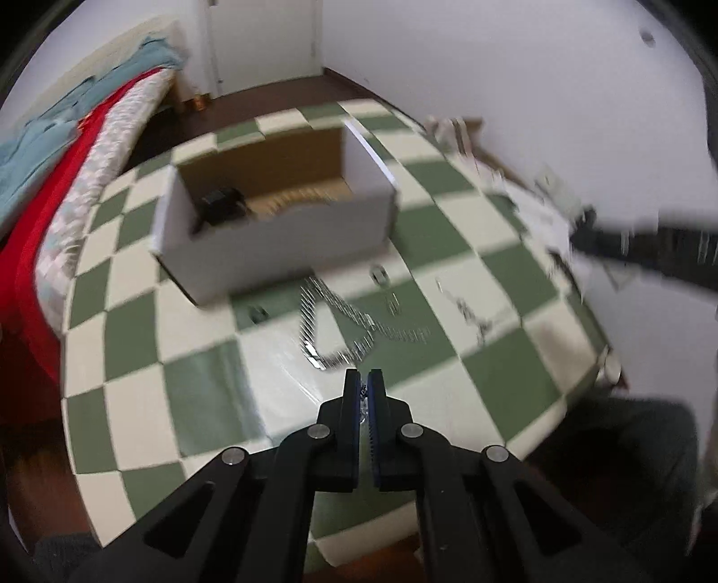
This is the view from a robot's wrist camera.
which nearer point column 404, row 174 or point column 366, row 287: Point column 366, row 287
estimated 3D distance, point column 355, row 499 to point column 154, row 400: 7 in
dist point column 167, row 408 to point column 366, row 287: 8 in
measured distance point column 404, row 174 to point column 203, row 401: 12 in
